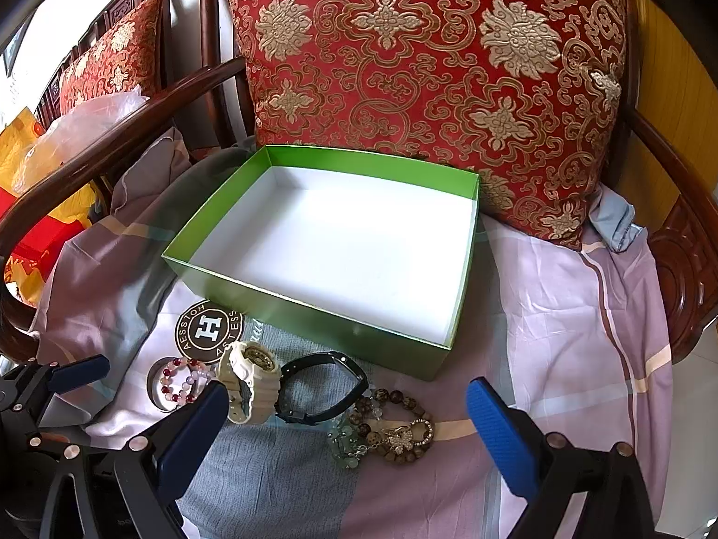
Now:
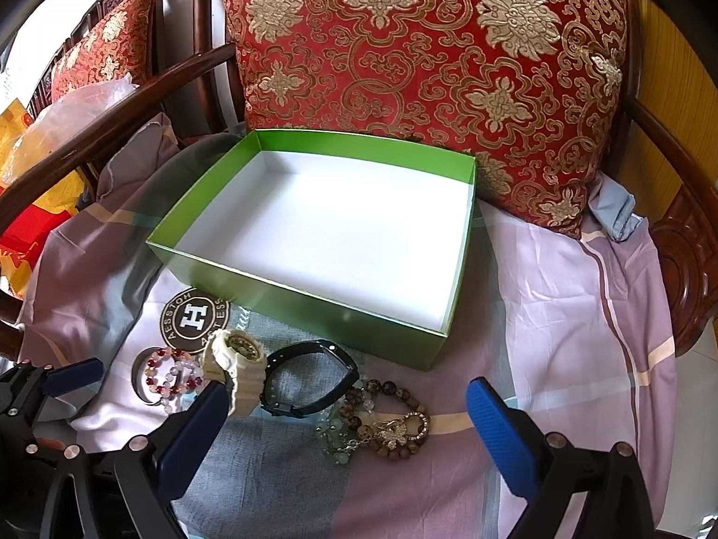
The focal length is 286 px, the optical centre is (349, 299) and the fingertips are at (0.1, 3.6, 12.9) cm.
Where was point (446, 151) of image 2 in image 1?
[451, 169]
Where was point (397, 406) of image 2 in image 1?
[403, 414]
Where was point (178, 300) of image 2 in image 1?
[192, 311]
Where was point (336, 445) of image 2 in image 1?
[347, 450]
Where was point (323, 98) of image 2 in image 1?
[332, 117]
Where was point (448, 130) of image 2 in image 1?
[452, 148]
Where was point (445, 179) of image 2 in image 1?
[449, 195]
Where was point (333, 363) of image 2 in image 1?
[344, 373]
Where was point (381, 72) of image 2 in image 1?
[387, 92]
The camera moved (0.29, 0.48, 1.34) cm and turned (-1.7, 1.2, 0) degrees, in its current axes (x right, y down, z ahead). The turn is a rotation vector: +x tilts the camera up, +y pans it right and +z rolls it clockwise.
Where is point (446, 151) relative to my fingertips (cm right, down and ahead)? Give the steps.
Match in image 1: (451, 169)
Lens distortion: too large to triangulate
Estimated depth: about 24.9 cm
Right of the camera: about 9.9 cm
Down from the camera: about -14.9 cm
From the fingertips = (right, down, depth) - fingertips = (9.9, -14.9, 24.9) - (0.1, 3.6, 12.9) = (9.8, -18.5, 12.0) cm
Would closing now pinch that exact spot? no
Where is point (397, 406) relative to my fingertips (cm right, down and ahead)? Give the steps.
Match in image 1: (403, 414)
Lens distortion: small
Corrected for the turn = (403, 414) rotated by (1.7, -1.2, 0) degrees = (396, 404)
Parallax in y = 404 - 406 = -2 px, too small to triangulate
Estimated depth: about 20.1 cm
Right of the camera: about 3.6 cm
Down from the camera: about 8.0 cm
From the fingertips = (right, down, depth) - fingertips = (3.6, 8.0, 20.1) - (0.1, 3.6, 12.9) = (3.5, 4.4, 7.2) cm
Would closing now pinch that exact spot? no
